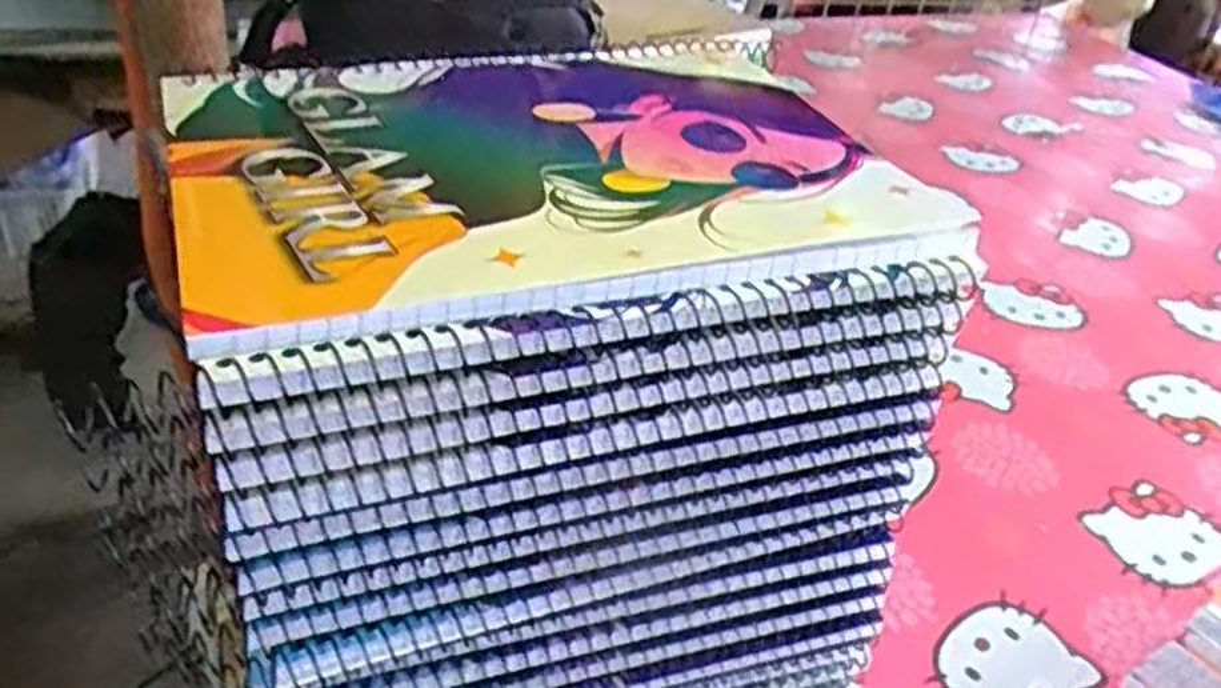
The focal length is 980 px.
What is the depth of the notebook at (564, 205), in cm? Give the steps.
Endpoints: (181, 294), (973, 210)
Physical size ~ 22.3 cm
Apparent size = sqrt((973 - 181)**2 + (294 - 210)**2) = 796 px
Depth = focal length * physical size / apparent size = 980 * 22.3 / 796 = 27.5 cm
